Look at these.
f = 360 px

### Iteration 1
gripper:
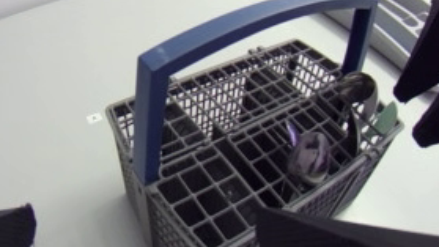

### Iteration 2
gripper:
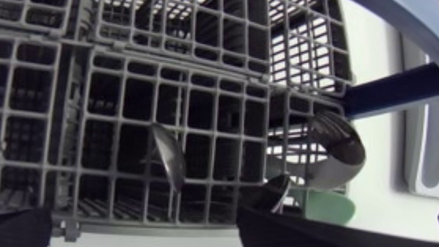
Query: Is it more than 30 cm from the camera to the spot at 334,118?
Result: no
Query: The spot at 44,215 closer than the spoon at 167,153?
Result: yes
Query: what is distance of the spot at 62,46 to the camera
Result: 13.0 cm
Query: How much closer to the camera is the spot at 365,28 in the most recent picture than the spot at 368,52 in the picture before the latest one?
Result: 16.5 cm
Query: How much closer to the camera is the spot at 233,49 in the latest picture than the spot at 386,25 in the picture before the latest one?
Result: 45.4 cm
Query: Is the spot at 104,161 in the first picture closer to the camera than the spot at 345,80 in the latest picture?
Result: no
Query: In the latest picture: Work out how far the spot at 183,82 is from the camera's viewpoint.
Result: 15.2 cm
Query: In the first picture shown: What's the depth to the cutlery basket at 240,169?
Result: 25.7 cm
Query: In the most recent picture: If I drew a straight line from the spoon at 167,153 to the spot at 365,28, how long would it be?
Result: 39.1 cm
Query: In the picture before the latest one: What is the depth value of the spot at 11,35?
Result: 55.5 cm
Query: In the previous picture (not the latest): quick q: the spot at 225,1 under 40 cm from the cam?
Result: no
